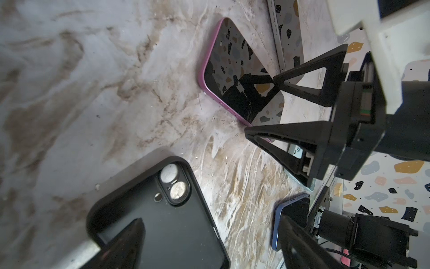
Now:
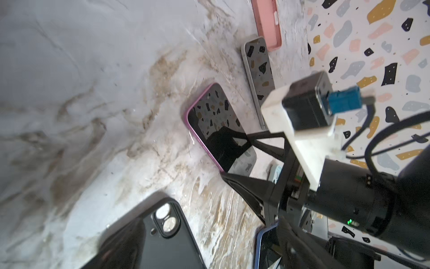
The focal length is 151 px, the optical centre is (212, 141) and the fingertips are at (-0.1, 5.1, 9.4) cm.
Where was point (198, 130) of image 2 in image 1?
[211, 77]
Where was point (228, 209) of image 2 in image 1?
[245, 179]
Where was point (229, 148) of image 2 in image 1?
[249, 99]
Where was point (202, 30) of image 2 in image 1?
out of view
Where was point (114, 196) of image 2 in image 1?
[103, 147]
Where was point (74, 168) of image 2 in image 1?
[40, 102]
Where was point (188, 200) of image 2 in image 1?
[199, 163]
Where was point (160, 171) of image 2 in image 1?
[163, 123]
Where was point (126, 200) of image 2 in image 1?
[120, 155]
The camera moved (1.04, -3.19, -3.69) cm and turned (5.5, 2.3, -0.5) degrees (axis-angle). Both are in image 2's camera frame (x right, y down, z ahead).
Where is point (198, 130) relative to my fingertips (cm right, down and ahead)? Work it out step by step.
In image 1: (211, 77)
Lens distortion: small
Corrected for the turn = (211, 77) rotated by (-5.5, -2.3, 0.5) degrees = (206, 93)
Parallax in y = 93 − 130 = -37 px
Pixels from centre = 93 − 141 = -48 px
Depth = (focal length × move down − pixels from centre × move ahead) / parallax = (151 × (-3.19) − (-48) × (-3.69)) / (-37) = (-481.69 − 177.12) / (-37) = -658.81 / (-37) = 17.8 cm
Right of the camera ≈ -1.6 cm
Down from the camera ≈ -1.1 cm
Offset = (right, down, depth) − fingertips = (-1.6, -1.1, 17.8) − (-0.1, 5.1, 9.4) = (-1.5, -6.2, 8.4) cm
Would closing now pinch that exact spot? no
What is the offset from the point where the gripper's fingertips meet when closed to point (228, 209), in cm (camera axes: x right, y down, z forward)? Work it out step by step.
In image 1: (245, 179)
Lens distortion: small, but non-square pixels can throw off triangulation
Depth by eye ≈ 22.7 cm
Right of the camera ≈ 2.4 cm
Down from the camera ≈ 9.6 cm
Offset = (right, down, depth) − fingertips = (2.4, 9.6, 22.7) − (-0.1, 5.1, 9.4) = (2.5, 4.5, 13.3) cm
Would closing now pinch that exact spot? no
